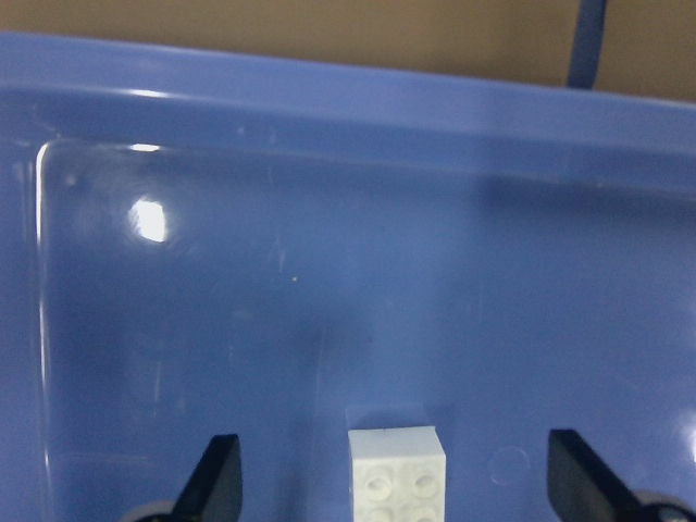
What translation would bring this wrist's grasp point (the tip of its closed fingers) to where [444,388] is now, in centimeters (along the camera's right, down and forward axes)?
(2.2, -1.1, 2.7)

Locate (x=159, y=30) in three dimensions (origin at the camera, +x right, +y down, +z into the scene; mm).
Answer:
(-60, -73, 158)

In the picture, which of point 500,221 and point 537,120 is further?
point 500,221

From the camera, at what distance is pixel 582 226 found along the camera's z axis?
7.03 inches

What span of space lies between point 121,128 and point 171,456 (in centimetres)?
11.7

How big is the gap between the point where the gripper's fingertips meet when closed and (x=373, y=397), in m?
0.028

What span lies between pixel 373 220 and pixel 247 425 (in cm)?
8.8

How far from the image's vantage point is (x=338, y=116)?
0.138m

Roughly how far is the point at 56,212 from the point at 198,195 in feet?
0.154

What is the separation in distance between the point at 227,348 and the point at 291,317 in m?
0.026

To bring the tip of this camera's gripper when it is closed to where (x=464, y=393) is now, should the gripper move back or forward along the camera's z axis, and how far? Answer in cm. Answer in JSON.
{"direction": "forward", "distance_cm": 2.8}

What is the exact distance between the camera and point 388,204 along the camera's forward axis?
0.173 m

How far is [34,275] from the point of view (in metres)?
0.169

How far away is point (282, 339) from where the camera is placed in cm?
18.0

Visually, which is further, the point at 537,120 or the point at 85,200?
the point at 85,200

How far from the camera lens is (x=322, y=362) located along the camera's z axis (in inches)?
7.18

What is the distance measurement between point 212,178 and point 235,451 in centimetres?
8.6

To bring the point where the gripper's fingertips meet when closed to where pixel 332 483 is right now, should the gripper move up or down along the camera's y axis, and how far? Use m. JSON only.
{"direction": "down", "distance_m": 0.027}

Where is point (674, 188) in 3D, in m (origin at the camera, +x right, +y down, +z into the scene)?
(0.113, -0.026, 0.176)

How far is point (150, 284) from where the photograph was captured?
0.567 ft

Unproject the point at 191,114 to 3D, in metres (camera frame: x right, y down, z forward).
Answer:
(-0.045, -0.042, 0.143)

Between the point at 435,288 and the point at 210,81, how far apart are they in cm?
10.0

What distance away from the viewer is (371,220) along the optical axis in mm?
173

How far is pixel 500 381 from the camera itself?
0.617 feet
